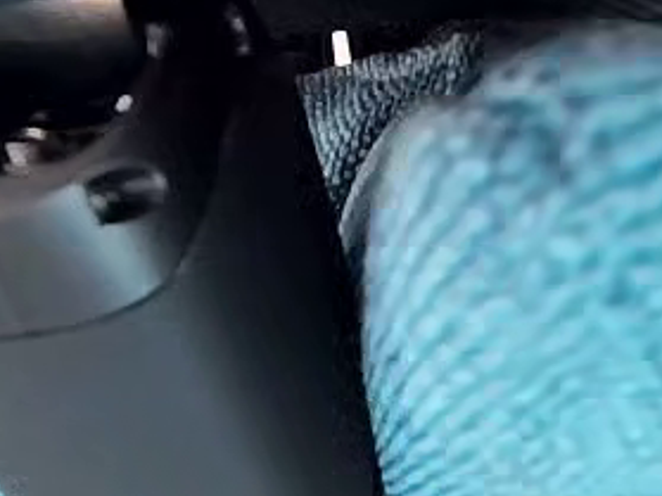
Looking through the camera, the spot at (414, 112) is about 6.2 centimetres away.
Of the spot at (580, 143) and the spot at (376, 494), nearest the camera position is the spot at (580, 143).
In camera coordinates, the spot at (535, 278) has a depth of 5.5 centimetres.
